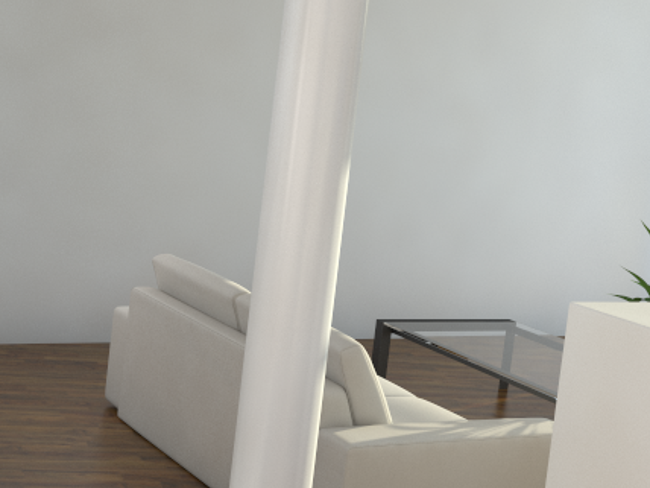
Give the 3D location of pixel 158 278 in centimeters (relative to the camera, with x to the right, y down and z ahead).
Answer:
(-55, 11, 453)

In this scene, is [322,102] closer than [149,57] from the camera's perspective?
Yes

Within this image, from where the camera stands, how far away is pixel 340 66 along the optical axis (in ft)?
7.56

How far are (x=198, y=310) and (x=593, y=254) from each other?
10.7ft

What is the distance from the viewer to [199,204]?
18.9 feet

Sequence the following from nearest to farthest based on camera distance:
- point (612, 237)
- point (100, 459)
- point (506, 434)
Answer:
point (506, 434)
point (100, 459)
point (612, 237)

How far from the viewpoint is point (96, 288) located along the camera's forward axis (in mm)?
5588

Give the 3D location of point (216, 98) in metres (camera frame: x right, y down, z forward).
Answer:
(-0.46, -0.62, 5.71)

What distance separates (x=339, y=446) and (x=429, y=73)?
10.4ft

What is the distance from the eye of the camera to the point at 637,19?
682cm

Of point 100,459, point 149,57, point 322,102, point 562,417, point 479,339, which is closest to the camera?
point 322,102

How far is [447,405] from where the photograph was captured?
17.2ft

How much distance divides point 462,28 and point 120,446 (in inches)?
114

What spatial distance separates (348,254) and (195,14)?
1.33 meters

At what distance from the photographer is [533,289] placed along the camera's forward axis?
6.78 metres

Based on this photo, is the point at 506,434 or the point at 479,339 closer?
the point at 506,434

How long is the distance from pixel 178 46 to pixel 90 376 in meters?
1.42

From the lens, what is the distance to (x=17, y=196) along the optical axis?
5.35m

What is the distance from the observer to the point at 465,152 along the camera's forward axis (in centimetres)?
641

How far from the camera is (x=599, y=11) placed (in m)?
6.68

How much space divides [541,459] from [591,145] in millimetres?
3441

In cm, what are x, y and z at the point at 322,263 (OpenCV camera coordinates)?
(0, 3, 236)

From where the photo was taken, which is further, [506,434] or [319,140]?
[506,434]
